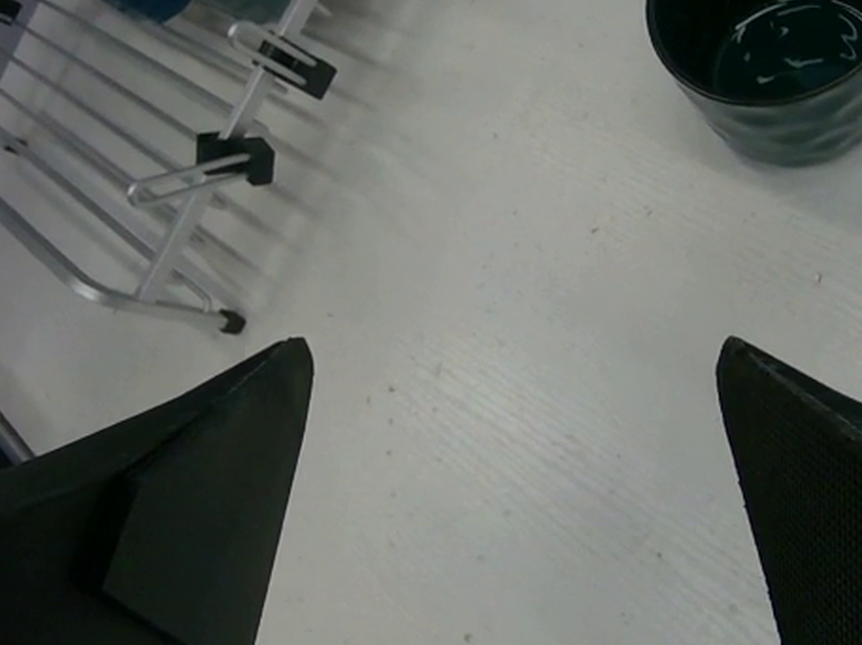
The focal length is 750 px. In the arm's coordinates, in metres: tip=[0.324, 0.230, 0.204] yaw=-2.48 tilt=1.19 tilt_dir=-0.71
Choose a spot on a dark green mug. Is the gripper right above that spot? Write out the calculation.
Dark green mug: at (785, 27)
Spot straight below the gripper: (712, 397)
Error right in the picture: about 0.046 m
Error up in the picture: about 0.155 m
Picture right, in the arm's axes = (cos(yaw), sin(yaw)) = (cos(-2.48), sin(-2.48)) = (-0.789, -0.614)
Picture up, in the arm's axes = (-sin(yaw), cos(yaw)) = (0.614, -0.789)
Move = error right * picture right + error up * picture up = 0.046 * (-0.789, -0.614) + 0.155 * (0.614, -0.789) = (0.059, -0.151) m
Goal = tip + move = (0.324, 0.230) + (0.059, -0.151) = (0.383, 0.079) m
Length of the move = sqrt(0.059^2 + (-0.151)^2) = 0.162 m
Lined up (within 0.02 m)? 0.162 >= 0.02, so no
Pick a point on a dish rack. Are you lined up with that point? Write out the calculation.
Dish rack: at (165, 263)
Spot straight below the gripper: (712, 397)
Error right in the picture: about -0.257 m
Error up in the picture: about 0.070 m
Picture right, in the arm's axes = (cos(yaw), sin(yaw)) = (cos(-2.48), sin(-2.48)) = (-0.789, -0.614)
Picture up, in the arm's axes = (-sin(yaw), cos(yaw)) = (0.614, -0.789)
Move = error right * picture right + error up * picture up = -0.257 * (-0.789, -0.614) + 0.070 * (0.614, -0.789) = (0.246, 0.103) m
Goal = tip + move = (0.324, 0.230) + (0.246, 0.103) = (0.570, 0.333) m
Length of the move = sqrt(0.246^2 + 0.103^2) = 0.267 m
Lined up (within 0.02 m)? 0.267 >= 0.02, so no
